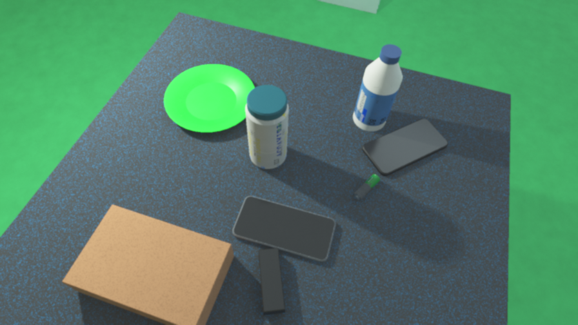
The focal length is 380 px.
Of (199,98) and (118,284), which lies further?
(199,98)

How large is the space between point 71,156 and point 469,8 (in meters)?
2.136

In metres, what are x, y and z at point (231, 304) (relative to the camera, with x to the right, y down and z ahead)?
(-0.077, 0.190, 0.509)

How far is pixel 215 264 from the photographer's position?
19.32 inches

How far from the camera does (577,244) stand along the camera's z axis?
4.427 feet

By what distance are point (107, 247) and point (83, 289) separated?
55 mm

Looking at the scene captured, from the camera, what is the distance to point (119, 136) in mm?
651

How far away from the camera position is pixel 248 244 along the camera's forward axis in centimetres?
55.5

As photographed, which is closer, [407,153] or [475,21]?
[407,153]

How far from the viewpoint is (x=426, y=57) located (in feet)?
6.070

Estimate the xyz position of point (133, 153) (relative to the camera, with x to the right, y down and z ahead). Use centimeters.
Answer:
(-25.8, -1.6, 63.4)

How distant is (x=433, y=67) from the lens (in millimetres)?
1813

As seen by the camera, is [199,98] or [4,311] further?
[199,98]

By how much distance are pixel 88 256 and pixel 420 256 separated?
45.5cm

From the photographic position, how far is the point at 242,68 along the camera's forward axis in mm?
750

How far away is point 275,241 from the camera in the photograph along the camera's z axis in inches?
21.67

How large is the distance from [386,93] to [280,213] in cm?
24.8
